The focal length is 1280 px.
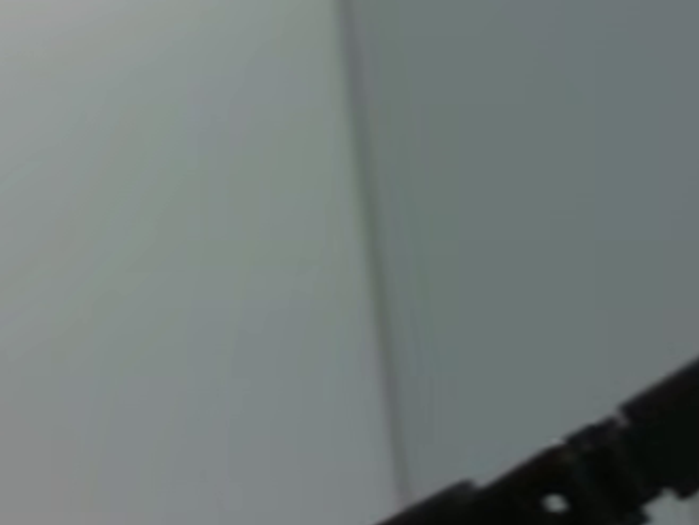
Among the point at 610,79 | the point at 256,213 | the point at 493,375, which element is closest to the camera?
the point at 610,79

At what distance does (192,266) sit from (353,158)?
148 mm

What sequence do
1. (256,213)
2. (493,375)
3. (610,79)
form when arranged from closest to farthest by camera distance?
(610,79), (493,375), (256,213)

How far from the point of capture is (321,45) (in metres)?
0.94

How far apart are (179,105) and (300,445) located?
0.25m

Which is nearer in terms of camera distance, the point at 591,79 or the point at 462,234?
the point at 591,79

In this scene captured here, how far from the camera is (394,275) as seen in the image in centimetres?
88.7

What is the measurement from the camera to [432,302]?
0.84m

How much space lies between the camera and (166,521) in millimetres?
808

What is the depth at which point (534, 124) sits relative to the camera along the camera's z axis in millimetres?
753

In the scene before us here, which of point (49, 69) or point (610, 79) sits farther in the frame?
point (49, 69)

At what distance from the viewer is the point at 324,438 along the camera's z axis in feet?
2.81

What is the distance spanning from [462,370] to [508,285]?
0.07 m

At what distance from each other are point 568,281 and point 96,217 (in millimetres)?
318

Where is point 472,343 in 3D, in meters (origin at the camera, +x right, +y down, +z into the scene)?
(0.077, 0.050, 0.803)

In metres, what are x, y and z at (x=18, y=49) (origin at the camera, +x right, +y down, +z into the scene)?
(-0.224, -0.144, 0.864)

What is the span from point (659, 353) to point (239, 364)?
0.30 meters

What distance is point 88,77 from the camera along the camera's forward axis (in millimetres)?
875

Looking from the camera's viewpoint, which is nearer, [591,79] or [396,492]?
[591,79]

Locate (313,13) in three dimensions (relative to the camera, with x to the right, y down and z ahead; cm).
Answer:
(-2.7, -18.5, 94.9)

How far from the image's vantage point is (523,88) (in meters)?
0.76

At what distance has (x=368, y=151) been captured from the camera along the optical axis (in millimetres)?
923

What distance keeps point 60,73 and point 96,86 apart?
0.03 meters
